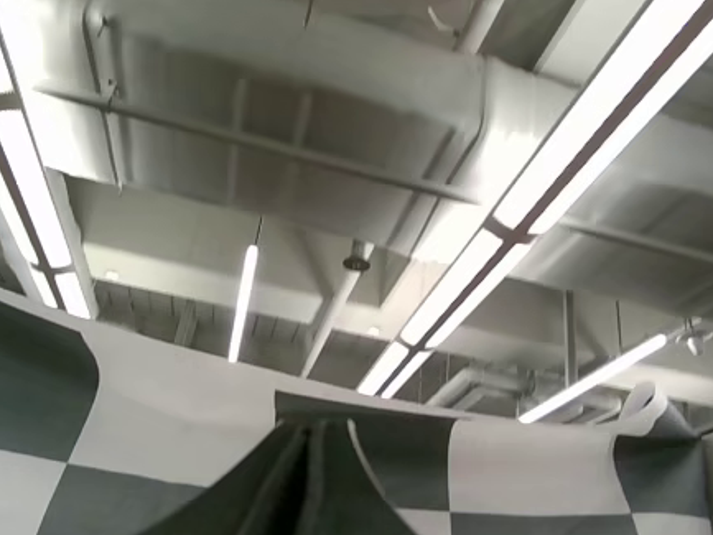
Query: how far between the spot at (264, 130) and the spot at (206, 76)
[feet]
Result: Best guess: 0.9 feet.
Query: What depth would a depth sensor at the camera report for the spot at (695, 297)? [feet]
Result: Its depth is about 8.9 feet.
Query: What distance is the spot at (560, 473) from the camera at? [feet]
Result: The depth is 1.9 feet.
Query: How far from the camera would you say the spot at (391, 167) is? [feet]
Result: 7.8 feet or so.
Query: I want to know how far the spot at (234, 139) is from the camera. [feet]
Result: I'd say 7.6 feet.
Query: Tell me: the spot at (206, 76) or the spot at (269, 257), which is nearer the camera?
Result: I'd say the spot at (206, 76).
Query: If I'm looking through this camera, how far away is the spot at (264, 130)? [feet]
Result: I'd say 7.6 feet.
